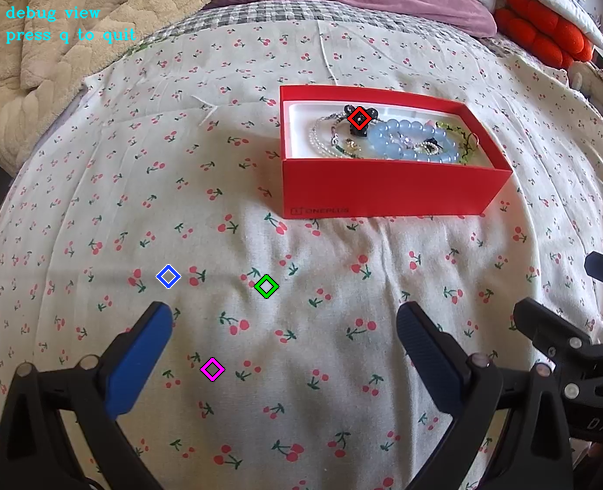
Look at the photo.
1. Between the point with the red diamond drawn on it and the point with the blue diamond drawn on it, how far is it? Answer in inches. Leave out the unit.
6.9
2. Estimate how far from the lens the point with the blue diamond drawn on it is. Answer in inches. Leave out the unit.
6.3
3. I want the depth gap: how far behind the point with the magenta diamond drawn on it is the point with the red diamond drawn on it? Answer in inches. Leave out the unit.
1.7
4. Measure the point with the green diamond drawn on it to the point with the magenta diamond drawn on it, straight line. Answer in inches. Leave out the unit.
2.4
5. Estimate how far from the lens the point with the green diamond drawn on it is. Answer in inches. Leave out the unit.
6.4
